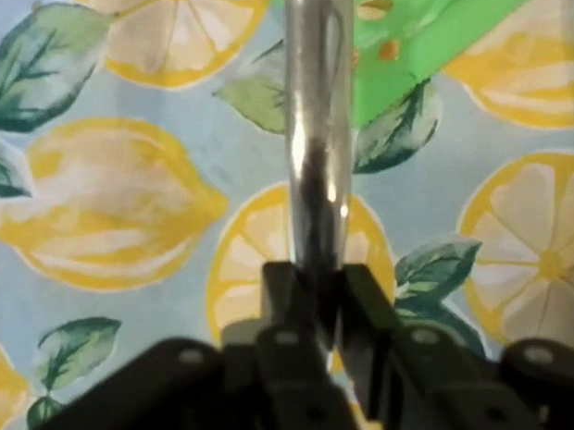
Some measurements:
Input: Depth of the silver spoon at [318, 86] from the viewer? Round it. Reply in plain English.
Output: The camera sees the silver spoon at [318, 86] at a depth of 17 cm.
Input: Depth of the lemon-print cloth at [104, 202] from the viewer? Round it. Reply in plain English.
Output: The camera sees the lemon-print cloth at [104, 202] at a depth of 25 cm.
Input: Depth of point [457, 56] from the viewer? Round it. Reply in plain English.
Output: The camera sees point [457, 56] at a depth of 25 cm.
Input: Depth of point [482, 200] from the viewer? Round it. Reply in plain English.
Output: The camera sees point [482, 200] at a depth of 26 cm.
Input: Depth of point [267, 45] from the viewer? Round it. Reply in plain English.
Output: The camera sees point [267, 45] at a depth of 25 cm.
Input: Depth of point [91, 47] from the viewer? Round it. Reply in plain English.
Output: The camera sees point [91, 47] at a depth of 24 cm.
